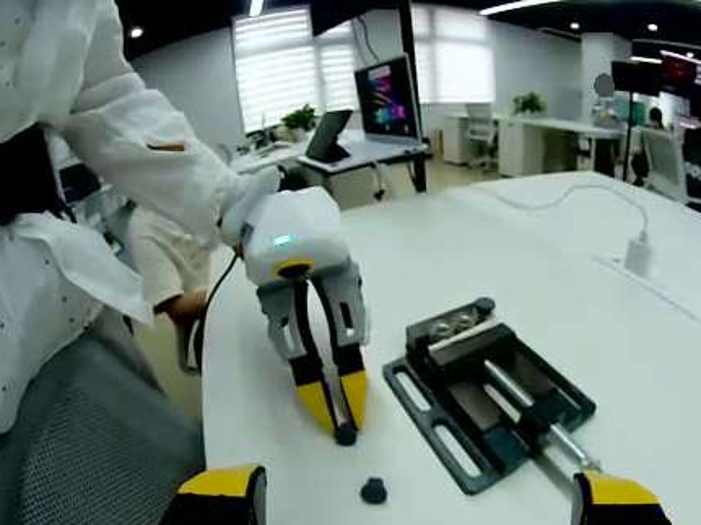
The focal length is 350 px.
Prompt: Camera-wise, the loose stopper at <376, 491> or the pinched stopper at <345, 434>, which is closer?
Response: the loose stopper

Prompt: Camera-wise, the vise at <488, 386> or the point at <615, 137>, which is closer?
Response: the vise at <488, 386>

Prompt: Camera-wise, the point at <693, 363> or the point at <381, 49>, which is closer?
Response: the point at <693, 363>

Prompt: Camera-wise, the point at <526, 247> or the point at <139, 464>, which is closer?
Response: the point at <139, 464>

Prompt: Camera-wise, the point at <465, 73> or the point at <545, 425>, which is closer?
Response: the point at <545, 425>

